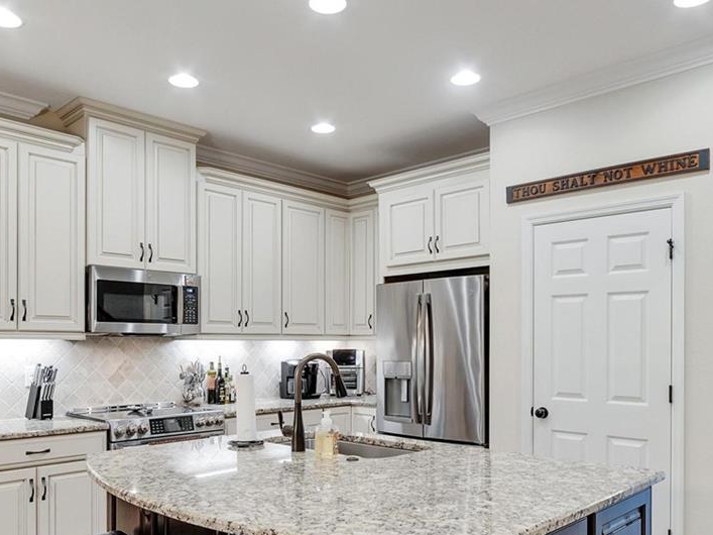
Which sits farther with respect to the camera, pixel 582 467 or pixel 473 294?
pixel 473 294

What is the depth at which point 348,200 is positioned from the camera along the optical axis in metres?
5.63

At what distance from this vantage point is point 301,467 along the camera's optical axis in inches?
83.2

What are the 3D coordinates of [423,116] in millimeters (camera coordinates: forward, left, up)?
(4338, -434, 955)

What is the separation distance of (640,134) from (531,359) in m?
1.34

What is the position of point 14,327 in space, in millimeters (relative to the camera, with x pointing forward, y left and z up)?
(3537, 1917, -355)

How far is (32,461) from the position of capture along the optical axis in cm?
322

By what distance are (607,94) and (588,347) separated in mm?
1387

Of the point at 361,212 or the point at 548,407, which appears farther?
the point at 361,212

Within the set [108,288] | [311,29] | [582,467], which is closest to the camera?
[582,467]

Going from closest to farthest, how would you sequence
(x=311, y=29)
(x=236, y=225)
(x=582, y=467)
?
1. (x=582, y=467)
2. (x=311, y=29)
3. (x=236, y=225)

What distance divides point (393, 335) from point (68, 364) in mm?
2145

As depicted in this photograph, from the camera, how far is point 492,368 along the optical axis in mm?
3895

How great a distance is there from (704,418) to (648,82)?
1752 millimetres

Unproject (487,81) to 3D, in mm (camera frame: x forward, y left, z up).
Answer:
(3729, -732, 1011)

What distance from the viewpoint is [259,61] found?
3488mm

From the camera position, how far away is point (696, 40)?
3232mm

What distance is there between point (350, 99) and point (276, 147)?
115 centimetres

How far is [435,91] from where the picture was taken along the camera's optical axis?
390cm

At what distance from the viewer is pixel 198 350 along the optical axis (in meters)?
4.69

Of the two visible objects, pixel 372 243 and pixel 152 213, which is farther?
pixel 372 243

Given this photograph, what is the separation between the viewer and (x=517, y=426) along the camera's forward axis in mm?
3720

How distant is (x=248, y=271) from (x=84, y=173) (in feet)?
4.32
